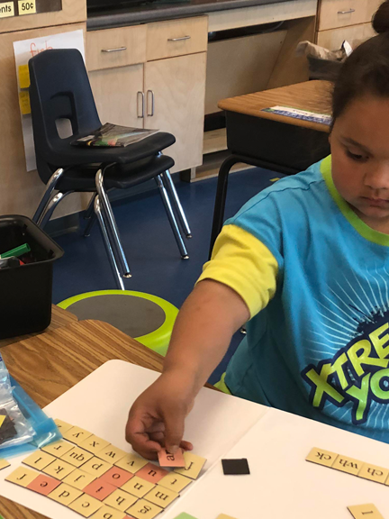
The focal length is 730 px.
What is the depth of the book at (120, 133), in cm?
267.0
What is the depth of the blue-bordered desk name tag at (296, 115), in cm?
210.0
